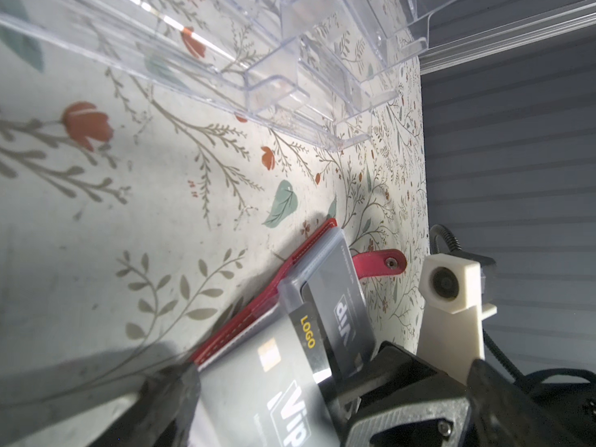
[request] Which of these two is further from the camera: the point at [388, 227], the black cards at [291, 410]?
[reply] the point at [388, 227]
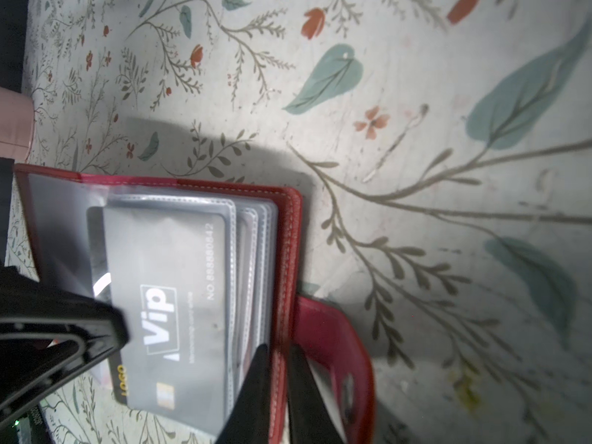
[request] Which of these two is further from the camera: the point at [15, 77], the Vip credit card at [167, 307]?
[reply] the point at [15, 77]
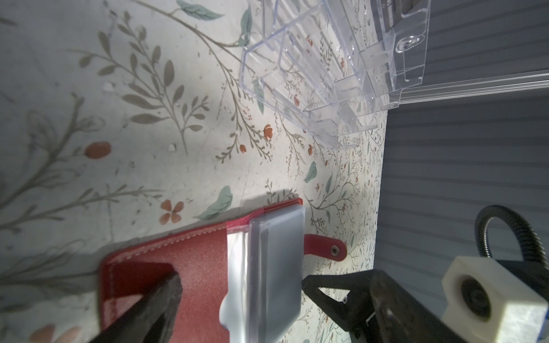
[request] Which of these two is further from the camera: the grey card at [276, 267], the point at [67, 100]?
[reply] the grey card at [276, 267]
